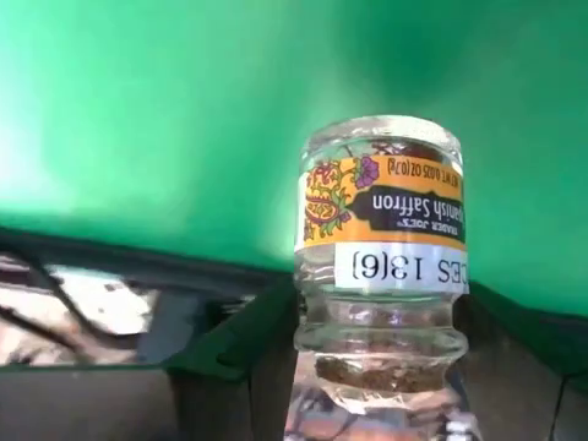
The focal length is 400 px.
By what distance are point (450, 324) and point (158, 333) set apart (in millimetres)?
177

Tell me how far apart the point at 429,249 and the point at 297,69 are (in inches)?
2.42

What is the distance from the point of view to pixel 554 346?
0.204ft

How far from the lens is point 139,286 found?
23.3 cm

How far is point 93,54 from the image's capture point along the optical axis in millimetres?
118

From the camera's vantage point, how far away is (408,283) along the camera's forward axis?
3.14 inches

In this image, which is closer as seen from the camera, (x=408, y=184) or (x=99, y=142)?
(x=408, y=184)

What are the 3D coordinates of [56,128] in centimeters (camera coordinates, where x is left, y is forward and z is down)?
(8.6, 15.2, -3.4)

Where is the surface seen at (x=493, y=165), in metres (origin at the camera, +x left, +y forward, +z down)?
(-0.067, 0.128, -0.018)

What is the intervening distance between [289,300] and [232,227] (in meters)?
0.112

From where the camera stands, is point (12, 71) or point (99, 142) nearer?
point (12, 71)

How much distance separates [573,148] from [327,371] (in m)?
0.102

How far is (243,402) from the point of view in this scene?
0.193ft

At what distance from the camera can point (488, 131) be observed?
0.116 meters

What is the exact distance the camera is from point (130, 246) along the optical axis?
0.234 m

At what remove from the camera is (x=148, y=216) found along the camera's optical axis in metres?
0.200
